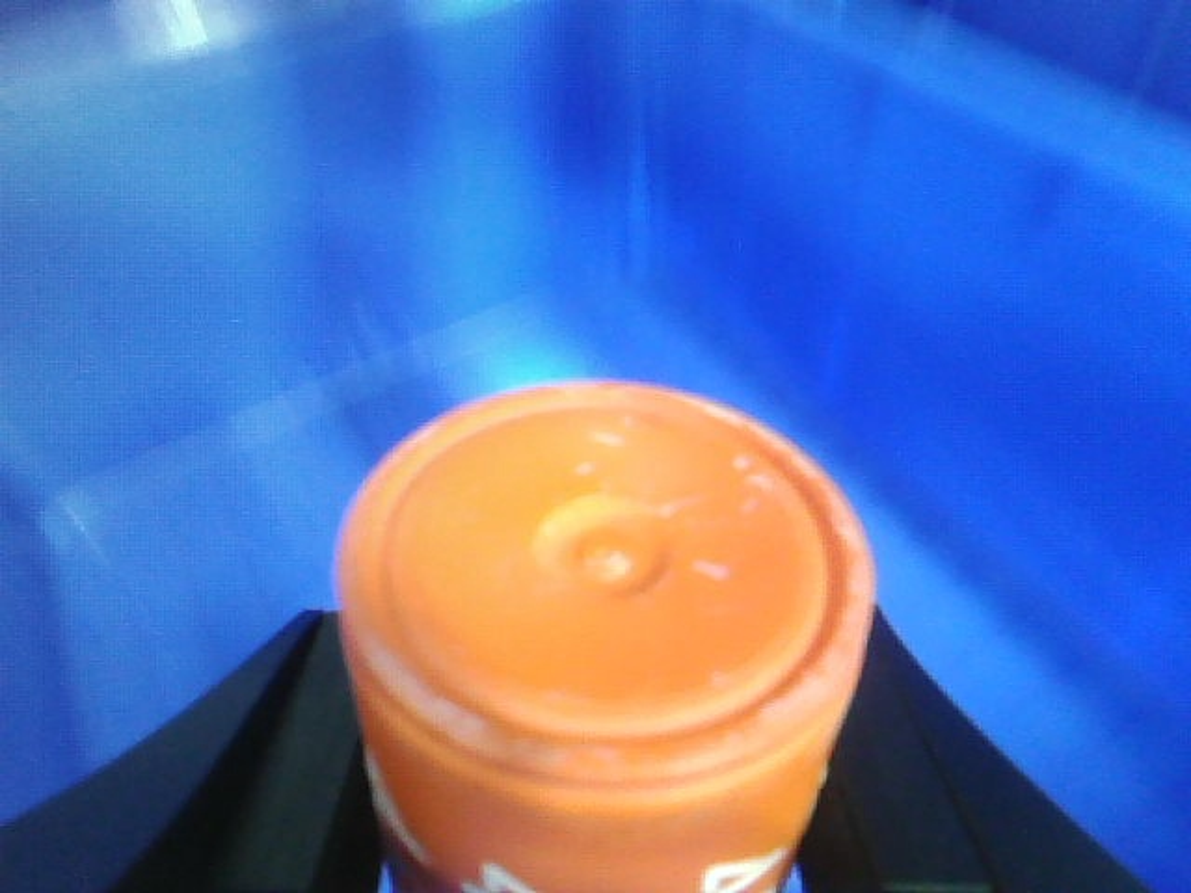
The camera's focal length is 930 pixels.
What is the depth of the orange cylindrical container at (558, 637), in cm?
7.8
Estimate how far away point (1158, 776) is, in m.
0.28
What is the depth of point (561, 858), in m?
0.07
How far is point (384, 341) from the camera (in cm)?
39.9
